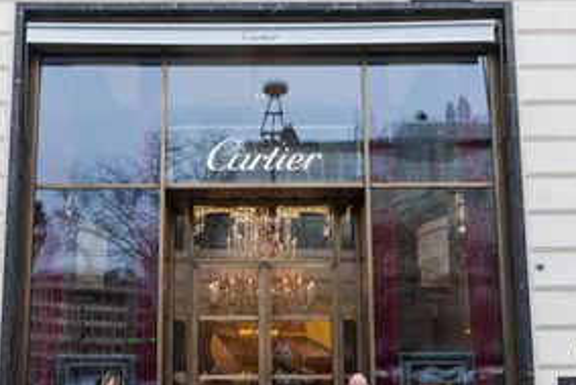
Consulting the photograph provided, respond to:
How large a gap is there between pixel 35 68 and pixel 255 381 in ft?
17.2

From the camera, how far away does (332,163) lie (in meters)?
11.0

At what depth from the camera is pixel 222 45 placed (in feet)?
36.4

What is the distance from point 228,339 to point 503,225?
3.95m

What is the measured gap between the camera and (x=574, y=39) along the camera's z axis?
11061 millimetres

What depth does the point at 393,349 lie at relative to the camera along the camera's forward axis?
34.0ft

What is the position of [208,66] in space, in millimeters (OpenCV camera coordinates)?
(-1117, -1748, 11340)

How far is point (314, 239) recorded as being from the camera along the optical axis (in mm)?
11122

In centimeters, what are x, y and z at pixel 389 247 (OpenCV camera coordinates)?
(134, 74, 1068)

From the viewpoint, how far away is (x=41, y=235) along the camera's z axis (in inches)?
414

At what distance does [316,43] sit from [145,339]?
4571mm

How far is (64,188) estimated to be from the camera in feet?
35.1

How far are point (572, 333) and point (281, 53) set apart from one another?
5.32 metres

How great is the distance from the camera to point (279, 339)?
10.8 metres

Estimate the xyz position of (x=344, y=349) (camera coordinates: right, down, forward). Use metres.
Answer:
(0.76, 2.11, 10.69)

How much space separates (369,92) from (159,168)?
306 cm

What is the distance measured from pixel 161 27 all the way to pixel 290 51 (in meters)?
1.79

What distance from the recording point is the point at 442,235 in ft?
35.4
